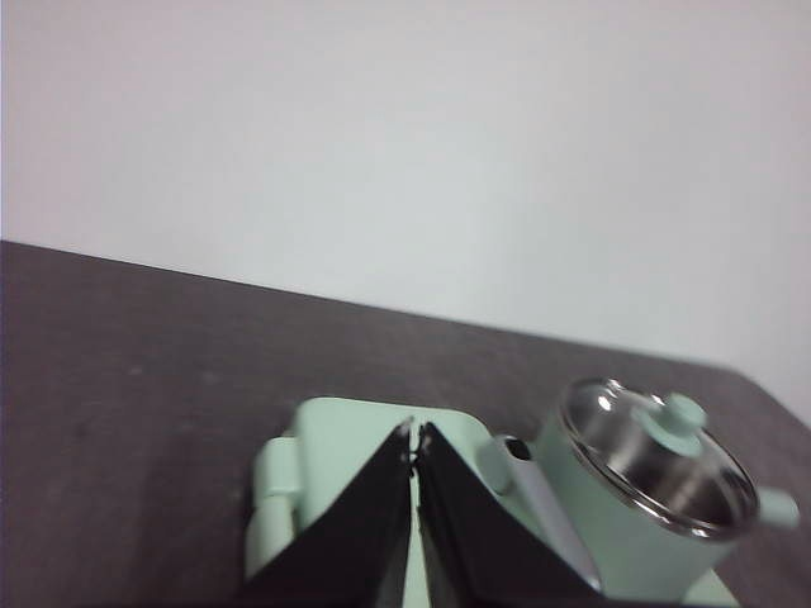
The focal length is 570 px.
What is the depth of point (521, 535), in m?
0.079
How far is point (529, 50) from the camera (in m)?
0.674
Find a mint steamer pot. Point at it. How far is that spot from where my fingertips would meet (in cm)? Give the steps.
Where the fingertips would meet: pixel (419, 443), depth ≈ 12.3 cm
Mint steamer pot: pixel (612, 488), depth ≈ 38.6 cm
Forward = object depth − fingertip depth = 38.6 − 12.3 = 26.3 cm
Right of the fingertips ≈ 13.1 cm
Down from the fingertips ≈ 9.3 cm
Straight-line distance = √(forward² + right² + down²) = √(26.3² + 13.1² + 9.3²) = 30.8 cm
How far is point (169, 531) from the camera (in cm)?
39.9
